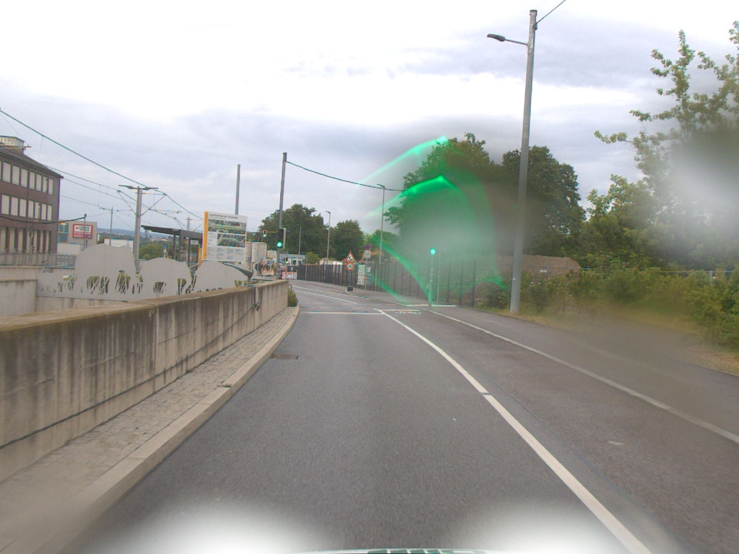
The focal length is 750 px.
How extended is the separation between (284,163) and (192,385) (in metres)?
25.7

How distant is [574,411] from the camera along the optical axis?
8.42 m

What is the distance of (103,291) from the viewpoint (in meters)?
28.6

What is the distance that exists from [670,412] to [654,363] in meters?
4.77

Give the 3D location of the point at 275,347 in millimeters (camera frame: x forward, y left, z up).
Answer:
(13995, 1766, -1254)

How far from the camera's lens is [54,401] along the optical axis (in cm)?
538

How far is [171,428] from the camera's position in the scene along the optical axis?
663 centimetres

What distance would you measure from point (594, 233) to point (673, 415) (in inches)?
1061

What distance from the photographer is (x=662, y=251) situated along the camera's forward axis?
34250mm

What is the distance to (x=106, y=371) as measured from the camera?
6.55 m

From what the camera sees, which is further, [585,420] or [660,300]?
[660,300]

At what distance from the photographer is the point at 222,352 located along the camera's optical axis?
1231 cm

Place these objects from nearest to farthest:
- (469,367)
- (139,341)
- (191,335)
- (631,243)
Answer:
(139,341) → (191,335) → (469,367) → (631,243)

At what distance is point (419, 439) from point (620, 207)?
3001 centimetres

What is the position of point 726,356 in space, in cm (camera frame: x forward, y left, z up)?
(1433, -693, -146)

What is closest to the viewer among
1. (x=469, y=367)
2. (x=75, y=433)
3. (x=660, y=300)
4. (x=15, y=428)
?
(x=15, y=428)

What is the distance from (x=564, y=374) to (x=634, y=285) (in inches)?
423

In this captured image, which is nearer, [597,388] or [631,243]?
[597,388]

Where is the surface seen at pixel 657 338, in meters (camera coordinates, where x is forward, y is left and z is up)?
(18.40, -7.18, -1.46)

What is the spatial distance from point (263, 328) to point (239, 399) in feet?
28.0

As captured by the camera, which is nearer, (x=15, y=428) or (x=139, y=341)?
(x=15, y=428)

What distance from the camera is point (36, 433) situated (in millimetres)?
5170

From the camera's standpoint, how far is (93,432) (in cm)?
618
